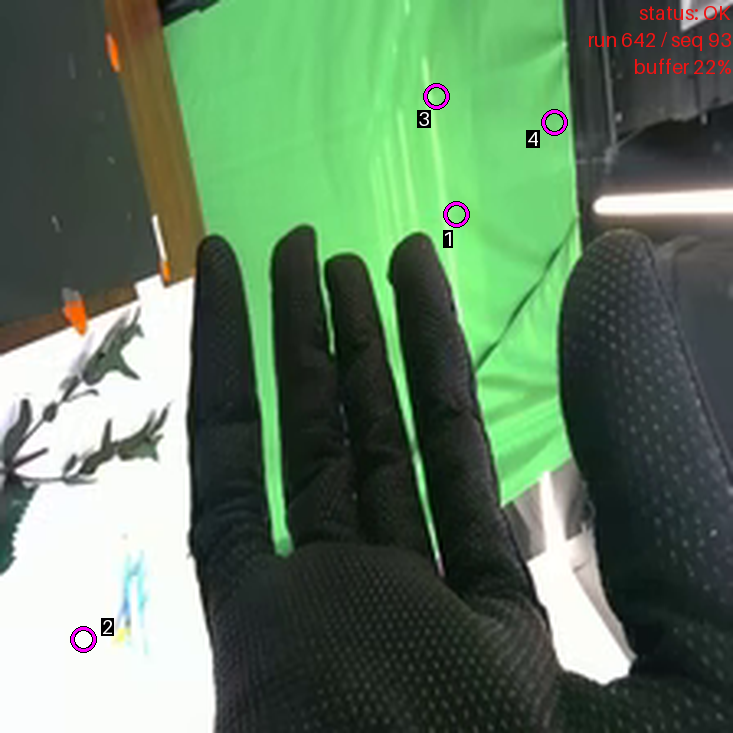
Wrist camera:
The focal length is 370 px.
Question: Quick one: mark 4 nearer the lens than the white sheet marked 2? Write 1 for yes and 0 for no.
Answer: 0

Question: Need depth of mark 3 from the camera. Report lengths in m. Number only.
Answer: 1.30

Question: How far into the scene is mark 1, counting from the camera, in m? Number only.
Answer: 1.33

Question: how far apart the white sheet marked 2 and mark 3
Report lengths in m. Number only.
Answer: 1.32

